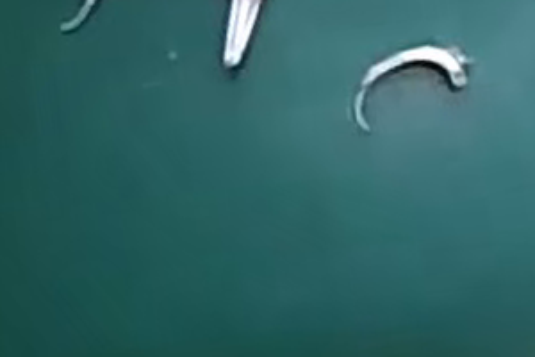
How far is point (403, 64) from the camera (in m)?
0.26
